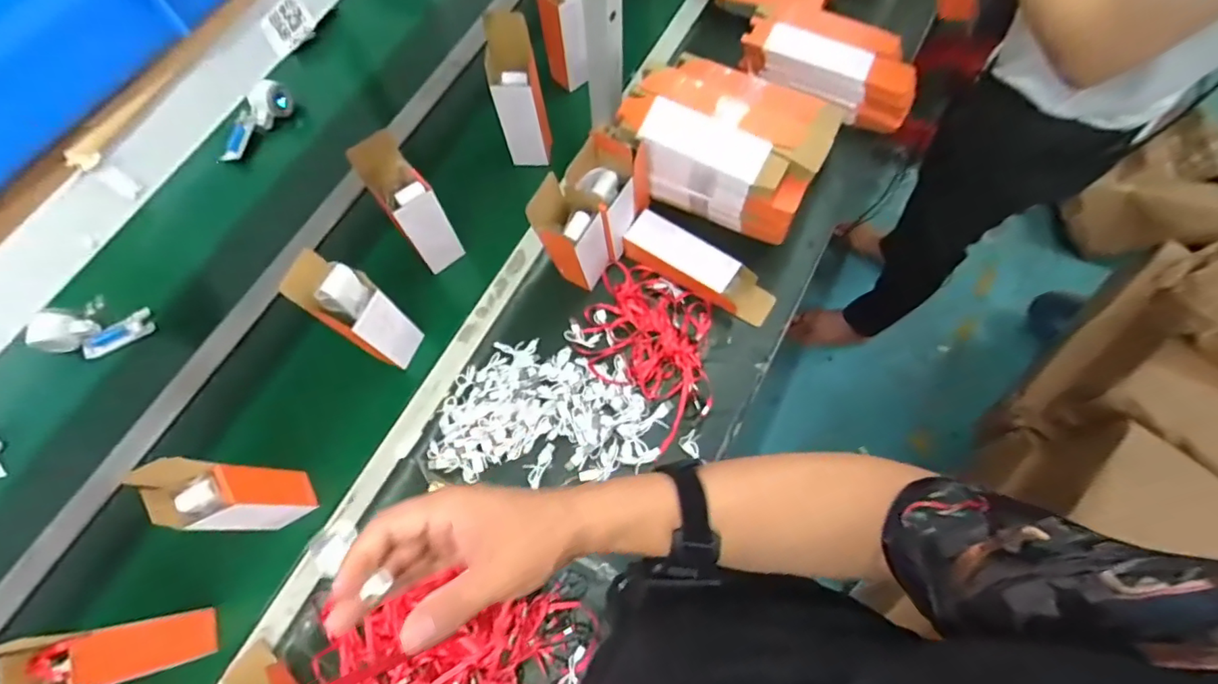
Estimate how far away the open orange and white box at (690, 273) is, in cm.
82.2
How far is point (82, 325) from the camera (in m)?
0.80
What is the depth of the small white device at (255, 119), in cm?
95.8
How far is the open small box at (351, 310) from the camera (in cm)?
72.4
